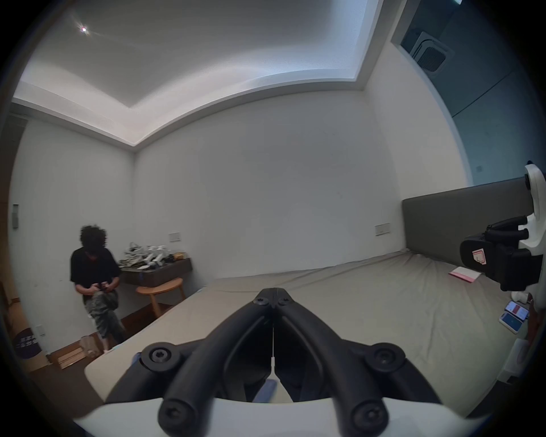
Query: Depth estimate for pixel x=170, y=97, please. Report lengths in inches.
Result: 59.1
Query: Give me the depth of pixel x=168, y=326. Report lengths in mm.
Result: 661
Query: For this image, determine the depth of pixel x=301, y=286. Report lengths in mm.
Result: 1105
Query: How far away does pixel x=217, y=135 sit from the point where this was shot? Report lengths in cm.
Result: 155.4
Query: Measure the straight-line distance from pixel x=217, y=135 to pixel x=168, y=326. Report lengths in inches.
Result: 69.8
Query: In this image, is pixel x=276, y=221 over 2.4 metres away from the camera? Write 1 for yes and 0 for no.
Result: 0
